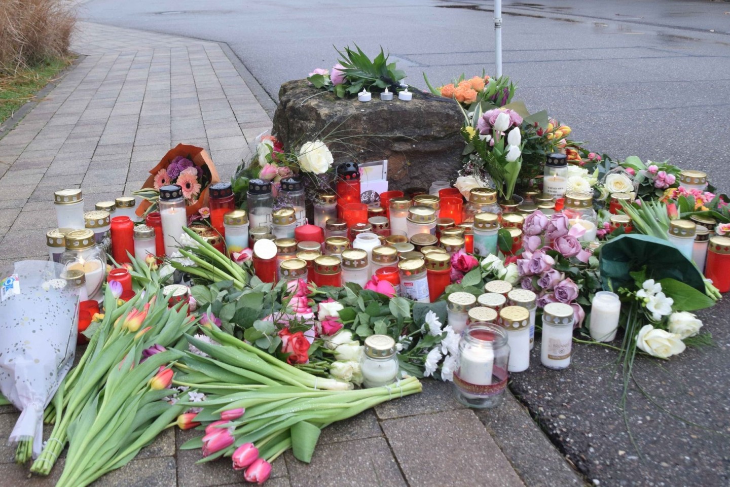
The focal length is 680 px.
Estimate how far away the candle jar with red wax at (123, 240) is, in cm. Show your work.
Opposite edges: (122, 215), (122, 263)
Physical span ≈ 21.2 cm
Span in pixels = 263 - 215 = 48 px
Depth = focal length × physical span / span in pixels = 680 × 21.2 / 48 = 300.3 cm
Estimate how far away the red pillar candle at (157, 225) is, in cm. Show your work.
Opposite edges: (152, 212), (157, 256)
Physical span ≈ 20.6 cm
Span in pixels = √((157 - 152)² + (256 - 212)²) = 44 px
Depth = focal length × physical span / span in pixels = 680 × 20.6 / 44 = 318.4 cm
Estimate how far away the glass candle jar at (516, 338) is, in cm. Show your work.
Opposite edges: (514, 305), (515, 372)
Physical span ≈ 21.7 cm
Span in pixels = √((515 - 514)² + (372 - 305)²) = 67 px
Depth = focal length × physical span / span in pixels = 680 × 21.7 / 67 = 220.2 cm
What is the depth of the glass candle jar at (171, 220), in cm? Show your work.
Opposite edges: (169, 184), (176, 253)
Physical span ≈ 30.8 cm
Span in pixels = √((176 - 169)² + (253 - 184)²) = 69 px
Depth = focal length × physical span / span in pixels = 680 × 30.8 / 69 = 303.5 cm
